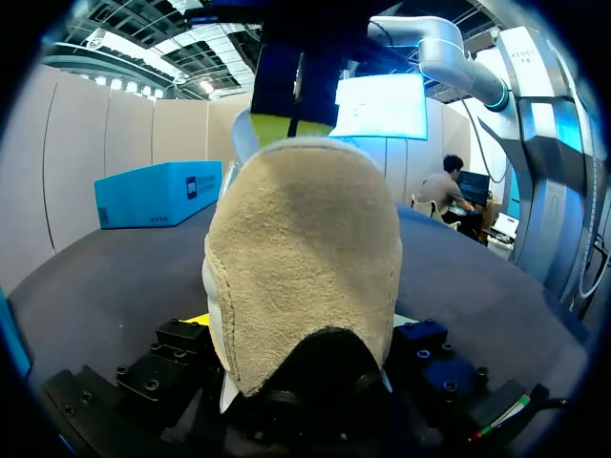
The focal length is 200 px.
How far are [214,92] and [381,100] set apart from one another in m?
4.594

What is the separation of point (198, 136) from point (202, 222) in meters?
2.580

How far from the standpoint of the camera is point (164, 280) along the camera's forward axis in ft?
0.622

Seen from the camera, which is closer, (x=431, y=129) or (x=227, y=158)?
(x=431, y=129)

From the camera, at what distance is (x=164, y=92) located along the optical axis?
3.218 metres

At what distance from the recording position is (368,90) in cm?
149.2

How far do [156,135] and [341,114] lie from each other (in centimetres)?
221.2

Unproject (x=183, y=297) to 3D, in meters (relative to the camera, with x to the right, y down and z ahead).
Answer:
(-0.118, 0.063, 0.167)

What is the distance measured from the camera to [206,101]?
216.2 cm

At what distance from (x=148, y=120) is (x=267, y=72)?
2.764m

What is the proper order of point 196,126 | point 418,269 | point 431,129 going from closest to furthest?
point 418,269 → point 431,129 → point 196,126

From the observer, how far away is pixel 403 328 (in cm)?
7.1

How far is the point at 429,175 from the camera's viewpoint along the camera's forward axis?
1962mm

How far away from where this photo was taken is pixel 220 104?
218.9 centimetres

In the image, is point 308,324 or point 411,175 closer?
point 308,324

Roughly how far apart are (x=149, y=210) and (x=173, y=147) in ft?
7.881

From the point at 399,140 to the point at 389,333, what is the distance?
236.8 centimetres

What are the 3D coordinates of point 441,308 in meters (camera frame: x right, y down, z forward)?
(0.133, 0.072, 0.151)

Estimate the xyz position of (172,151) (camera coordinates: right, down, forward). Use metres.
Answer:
(-1.696, -1.069, 2.049)

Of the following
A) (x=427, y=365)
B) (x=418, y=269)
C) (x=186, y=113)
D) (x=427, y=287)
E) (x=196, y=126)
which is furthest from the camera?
(x=196, y=126)

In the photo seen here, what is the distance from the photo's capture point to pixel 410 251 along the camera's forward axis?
0.913 ft

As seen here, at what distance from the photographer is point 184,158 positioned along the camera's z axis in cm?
222.5

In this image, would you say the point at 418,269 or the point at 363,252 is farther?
the point at 418,269
